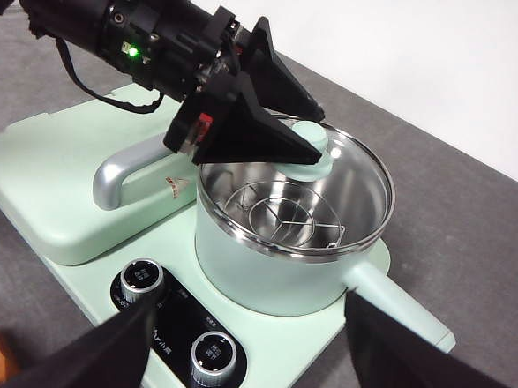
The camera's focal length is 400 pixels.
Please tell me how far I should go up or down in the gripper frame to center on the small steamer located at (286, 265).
Down by 0.067 m.
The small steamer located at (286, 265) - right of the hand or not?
Yes.
